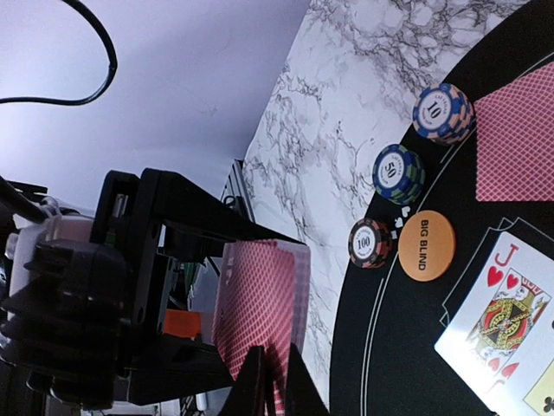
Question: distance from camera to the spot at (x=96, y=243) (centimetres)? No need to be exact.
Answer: 11 centimetres.

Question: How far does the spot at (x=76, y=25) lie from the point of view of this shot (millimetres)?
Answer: 395 millimetres.

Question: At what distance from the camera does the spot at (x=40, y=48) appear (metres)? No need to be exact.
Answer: 0.40 metres.

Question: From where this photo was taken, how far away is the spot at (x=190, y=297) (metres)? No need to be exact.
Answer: 0.94 metres.

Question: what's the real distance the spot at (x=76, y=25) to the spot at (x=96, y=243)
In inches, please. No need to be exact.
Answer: 21 inches.

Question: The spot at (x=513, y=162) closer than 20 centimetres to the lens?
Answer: Yes.

